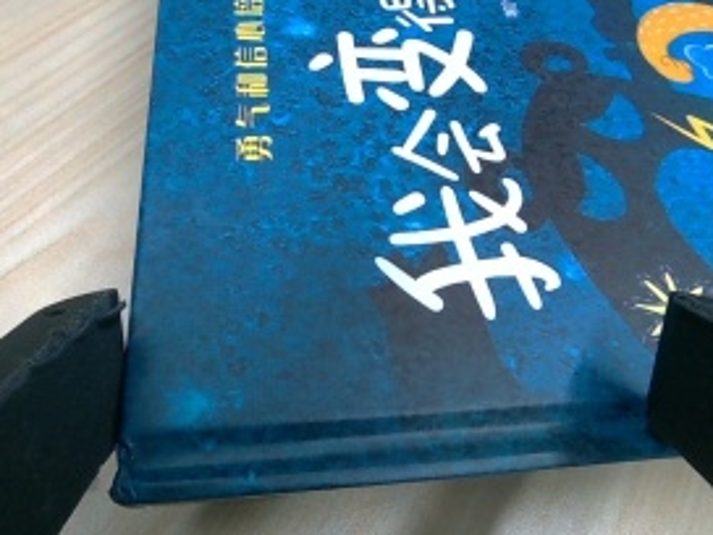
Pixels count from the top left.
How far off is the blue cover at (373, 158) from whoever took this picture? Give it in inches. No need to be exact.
around 5 inches

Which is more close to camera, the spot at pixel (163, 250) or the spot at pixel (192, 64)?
the spot at pixel (163, 250)

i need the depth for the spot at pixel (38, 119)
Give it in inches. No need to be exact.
around 7 inches

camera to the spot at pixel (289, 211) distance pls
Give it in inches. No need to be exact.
around 4 inches

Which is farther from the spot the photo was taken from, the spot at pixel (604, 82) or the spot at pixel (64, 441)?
the spot at pixel (604, 82)

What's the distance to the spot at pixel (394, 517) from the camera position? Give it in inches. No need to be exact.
around 5 inches

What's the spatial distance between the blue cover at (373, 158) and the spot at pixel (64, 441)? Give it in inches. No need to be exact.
around 3 inches

